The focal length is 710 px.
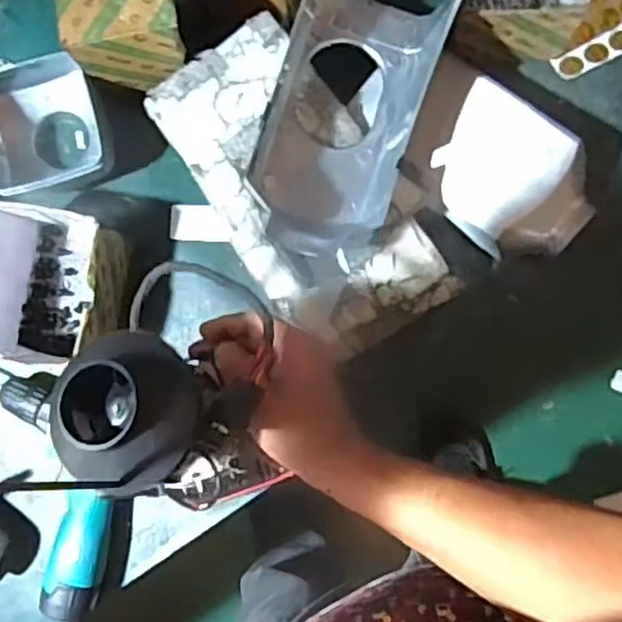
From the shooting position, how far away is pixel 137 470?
16.76 inches

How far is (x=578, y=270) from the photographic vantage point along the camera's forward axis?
1313mm

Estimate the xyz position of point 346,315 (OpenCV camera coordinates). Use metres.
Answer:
(0.031, 0.004, 0.635)

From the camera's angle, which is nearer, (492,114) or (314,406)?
(314,406)

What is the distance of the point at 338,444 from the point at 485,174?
0.999 ft

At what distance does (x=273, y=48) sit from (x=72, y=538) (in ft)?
1.648

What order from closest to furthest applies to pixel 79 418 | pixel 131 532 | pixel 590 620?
pixel 590 620 → pixel 79 418 → pixel 131 532

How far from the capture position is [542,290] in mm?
1315

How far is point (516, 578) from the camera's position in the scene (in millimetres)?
404

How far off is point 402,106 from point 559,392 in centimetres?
88.5

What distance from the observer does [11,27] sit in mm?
738

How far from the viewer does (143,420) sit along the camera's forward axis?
41.6cm

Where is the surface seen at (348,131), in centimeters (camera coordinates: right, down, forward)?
(3.3, -16.2, 64.5)

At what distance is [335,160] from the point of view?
0.640 metres

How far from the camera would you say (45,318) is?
0.715 metres

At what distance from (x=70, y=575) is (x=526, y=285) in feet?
3.085

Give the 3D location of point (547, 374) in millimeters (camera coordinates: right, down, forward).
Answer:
(437, 117, 1358)

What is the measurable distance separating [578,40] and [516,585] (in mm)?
520

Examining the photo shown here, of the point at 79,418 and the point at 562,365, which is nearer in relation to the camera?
the point at 79,418

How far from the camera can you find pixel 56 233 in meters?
0.726

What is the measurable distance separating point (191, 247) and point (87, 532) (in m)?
0.297

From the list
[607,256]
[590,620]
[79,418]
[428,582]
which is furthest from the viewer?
[607,256]
